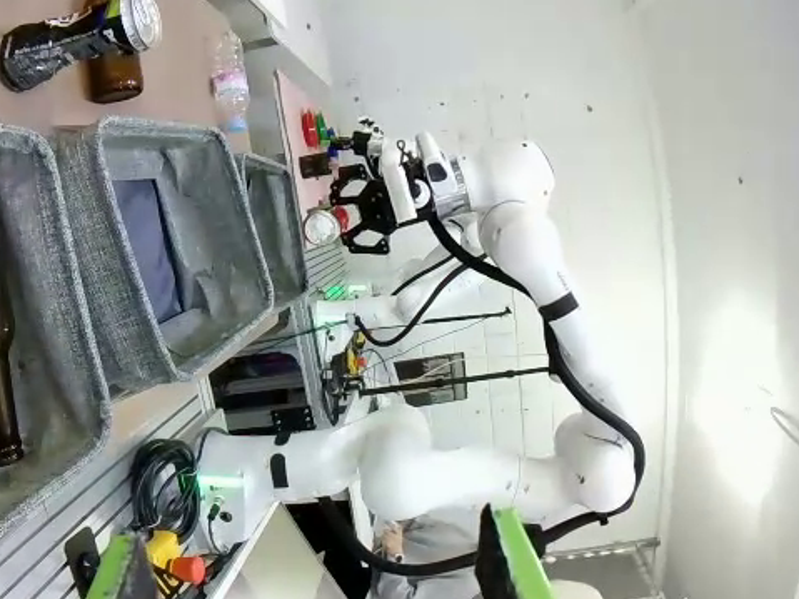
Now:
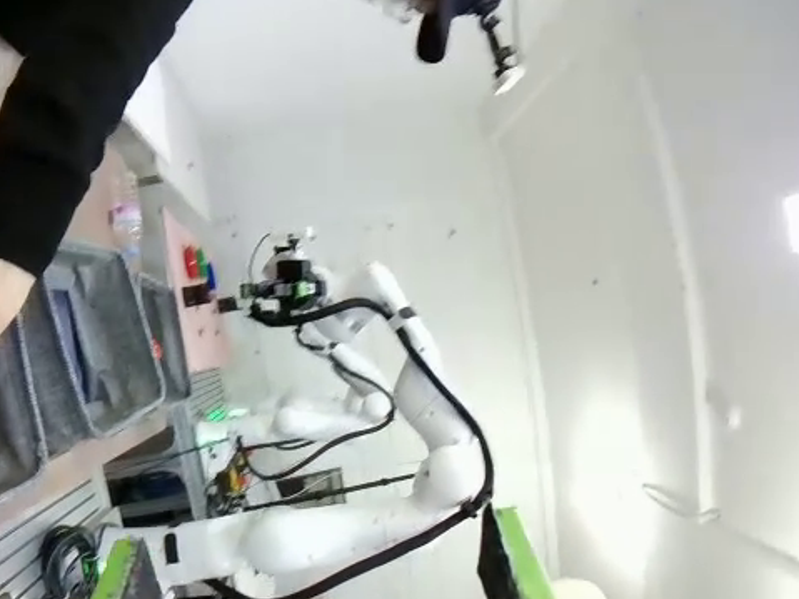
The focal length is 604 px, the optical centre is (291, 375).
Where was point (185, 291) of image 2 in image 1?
[303, 161]
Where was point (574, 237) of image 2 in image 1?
[721, 129]
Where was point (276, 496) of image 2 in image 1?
[393, 379]
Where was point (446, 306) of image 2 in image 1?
[581, 186]
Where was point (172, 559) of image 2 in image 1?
[280, 483]
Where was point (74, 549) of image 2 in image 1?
[170, 466]
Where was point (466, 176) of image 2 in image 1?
[605, 49]
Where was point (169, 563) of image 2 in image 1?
[276, 487]
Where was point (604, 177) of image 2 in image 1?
[756, 69]
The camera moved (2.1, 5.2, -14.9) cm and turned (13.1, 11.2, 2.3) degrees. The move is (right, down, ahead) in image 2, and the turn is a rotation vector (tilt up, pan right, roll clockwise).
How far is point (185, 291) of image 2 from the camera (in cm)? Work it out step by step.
In image 1: (303, 161)
Lens distortion: too large to triangulate
Estimated depth ≈ 214.9 cm
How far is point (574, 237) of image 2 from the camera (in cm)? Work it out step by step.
In image 1: (721, 129)
Lens distortion: too large to triangulate
Estimated depth ≈ 268.7 cm
